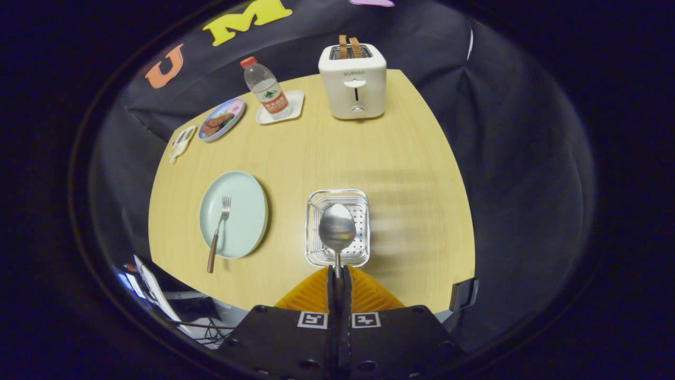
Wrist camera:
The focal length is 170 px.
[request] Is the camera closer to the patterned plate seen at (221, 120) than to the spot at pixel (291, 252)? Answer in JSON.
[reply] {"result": false}
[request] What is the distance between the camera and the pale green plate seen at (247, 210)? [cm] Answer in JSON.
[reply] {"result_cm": 31.7}
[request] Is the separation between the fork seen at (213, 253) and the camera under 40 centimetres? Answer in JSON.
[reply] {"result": true}
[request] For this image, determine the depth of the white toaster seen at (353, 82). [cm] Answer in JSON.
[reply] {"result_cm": 23.3}
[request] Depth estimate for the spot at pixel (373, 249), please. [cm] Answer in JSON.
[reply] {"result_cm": 27.1}
